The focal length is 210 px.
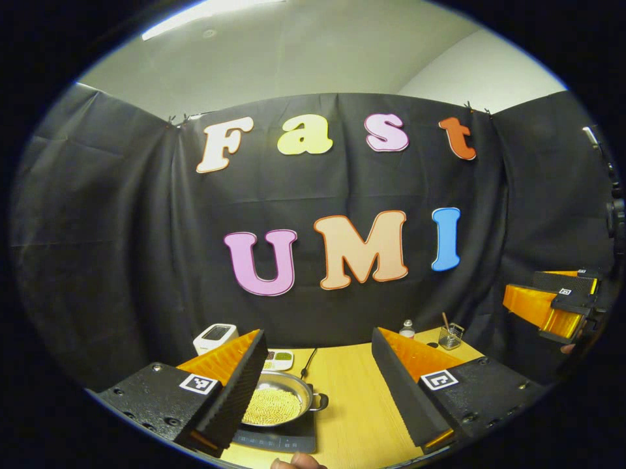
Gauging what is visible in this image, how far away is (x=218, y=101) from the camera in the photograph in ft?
3.723

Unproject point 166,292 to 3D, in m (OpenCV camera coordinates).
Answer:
(-0.673, 0.296, 0.751)

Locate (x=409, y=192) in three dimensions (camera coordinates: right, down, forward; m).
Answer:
(0.375, -0.188, 0.740)

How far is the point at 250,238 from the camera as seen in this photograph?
78.9 centimetres

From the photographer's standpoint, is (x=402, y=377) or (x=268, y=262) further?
(x=268, y=262)

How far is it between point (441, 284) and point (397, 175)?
571 mm

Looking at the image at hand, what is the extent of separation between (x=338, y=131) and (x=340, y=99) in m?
0.220

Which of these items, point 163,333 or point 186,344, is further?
point 186,344

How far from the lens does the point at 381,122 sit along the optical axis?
2.459 feet

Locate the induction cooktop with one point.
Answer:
[280,440]

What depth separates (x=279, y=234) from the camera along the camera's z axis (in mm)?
780

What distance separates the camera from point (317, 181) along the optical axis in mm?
774

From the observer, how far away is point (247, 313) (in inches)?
32.08

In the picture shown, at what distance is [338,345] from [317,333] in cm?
12.6

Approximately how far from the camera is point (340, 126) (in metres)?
0.769

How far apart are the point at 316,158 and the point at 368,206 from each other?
0.969ft

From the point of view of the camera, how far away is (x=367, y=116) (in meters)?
0.757
